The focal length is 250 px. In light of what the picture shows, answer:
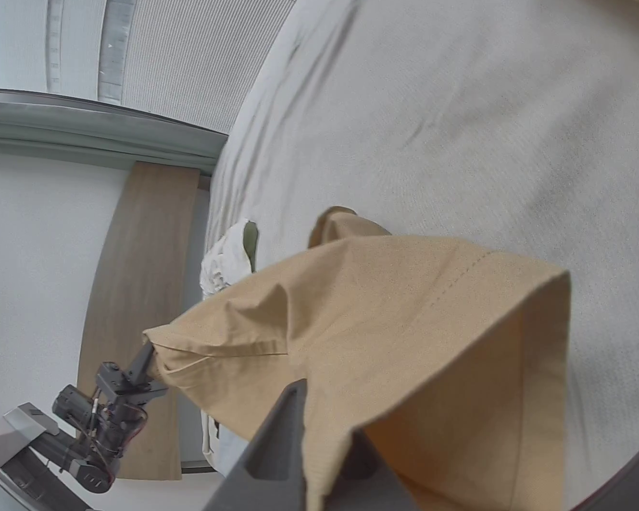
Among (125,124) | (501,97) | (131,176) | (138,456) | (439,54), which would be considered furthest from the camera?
(131,176)

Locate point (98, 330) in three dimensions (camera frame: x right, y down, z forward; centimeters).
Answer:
(-84.7, 29.1, 73.8)

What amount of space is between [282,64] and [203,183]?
985 millimetres

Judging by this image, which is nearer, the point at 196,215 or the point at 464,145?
the point at 464,145

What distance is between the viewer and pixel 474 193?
145 millimetres

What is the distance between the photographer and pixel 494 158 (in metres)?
0.134

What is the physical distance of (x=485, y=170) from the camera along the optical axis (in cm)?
13.9

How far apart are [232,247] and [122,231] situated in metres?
0.812

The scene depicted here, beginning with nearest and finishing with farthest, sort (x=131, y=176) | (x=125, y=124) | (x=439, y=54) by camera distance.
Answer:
(x=439, y=54)
(x=125, y=124)
(x=131, y=176)

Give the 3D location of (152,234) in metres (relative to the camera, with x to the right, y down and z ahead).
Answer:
(-0.776, -0.095, 1.022)

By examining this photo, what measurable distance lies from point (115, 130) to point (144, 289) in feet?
2.629

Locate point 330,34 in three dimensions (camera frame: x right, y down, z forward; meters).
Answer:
(0.022, -0.382, 0.344)

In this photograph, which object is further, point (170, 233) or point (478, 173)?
point (170, 233)

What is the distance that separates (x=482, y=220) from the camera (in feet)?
0.459

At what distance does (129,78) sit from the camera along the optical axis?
33.48 inches

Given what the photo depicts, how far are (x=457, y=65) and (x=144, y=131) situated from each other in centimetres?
137.1

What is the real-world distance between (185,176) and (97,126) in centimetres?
54.2

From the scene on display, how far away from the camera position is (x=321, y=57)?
353mm

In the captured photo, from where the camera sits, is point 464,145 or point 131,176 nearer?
point 464,145

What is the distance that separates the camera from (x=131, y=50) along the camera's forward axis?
0.746m

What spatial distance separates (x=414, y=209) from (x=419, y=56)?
153 millimetres

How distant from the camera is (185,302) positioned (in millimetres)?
986

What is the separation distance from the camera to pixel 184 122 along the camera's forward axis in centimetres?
114.1
